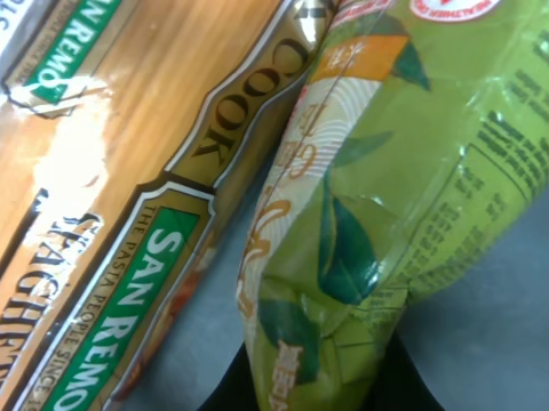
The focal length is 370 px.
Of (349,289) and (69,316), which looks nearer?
(349,289)

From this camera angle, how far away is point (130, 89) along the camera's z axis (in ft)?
0.244

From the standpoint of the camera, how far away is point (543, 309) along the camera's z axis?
0.101 metres

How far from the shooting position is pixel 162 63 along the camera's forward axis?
7.5 centimetres

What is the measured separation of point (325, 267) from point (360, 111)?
0.090 ft

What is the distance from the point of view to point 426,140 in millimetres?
57

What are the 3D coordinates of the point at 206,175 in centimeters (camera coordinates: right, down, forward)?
(-1.5, -0.7, 8.7)

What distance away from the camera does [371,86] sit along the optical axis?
6.2 centimetres

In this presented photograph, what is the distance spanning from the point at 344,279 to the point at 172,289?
5.7cm

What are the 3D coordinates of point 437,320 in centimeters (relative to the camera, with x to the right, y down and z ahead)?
(5.0, 3.5, 10.9)

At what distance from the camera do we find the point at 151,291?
96mm

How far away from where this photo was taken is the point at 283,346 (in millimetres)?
65

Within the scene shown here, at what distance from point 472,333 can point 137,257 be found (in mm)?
96

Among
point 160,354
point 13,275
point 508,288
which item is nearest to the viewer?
point 13,275

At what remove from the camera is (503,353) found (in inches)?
4.08

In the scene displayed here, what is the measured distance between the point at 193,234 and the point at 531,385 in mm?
106

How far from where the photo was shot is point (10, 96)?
0.071m

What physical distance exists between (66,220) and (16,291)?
18 millimetres

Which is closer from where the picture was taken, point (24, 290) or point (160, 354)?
point (24, 290)

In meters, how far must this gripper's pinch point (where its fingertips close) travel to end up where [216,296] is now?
0.040

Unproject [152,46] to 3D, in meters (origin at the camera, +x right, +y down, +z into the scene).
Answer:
(-0.023, -0.031, 0.074)

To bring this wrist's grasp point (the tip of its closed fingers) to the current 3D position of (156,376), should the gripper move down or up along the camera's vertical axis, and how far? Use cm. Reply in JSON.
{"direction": "down", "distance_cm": 2.4}

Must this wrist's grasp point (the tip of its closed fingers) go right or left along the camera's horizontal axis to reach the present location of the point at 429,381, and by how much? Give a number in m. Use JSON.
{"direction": "right", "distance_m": 0.039}

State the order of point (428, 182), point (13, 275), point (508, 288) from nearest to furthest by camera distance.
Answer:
point (428, 182) → point (13, 275) → point (508, 288)

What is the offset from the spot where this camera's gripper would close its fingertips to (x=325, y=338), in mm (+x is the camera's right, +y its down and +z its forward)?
(0, -11, -32)

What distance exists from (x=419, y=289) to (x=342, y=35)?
50mm
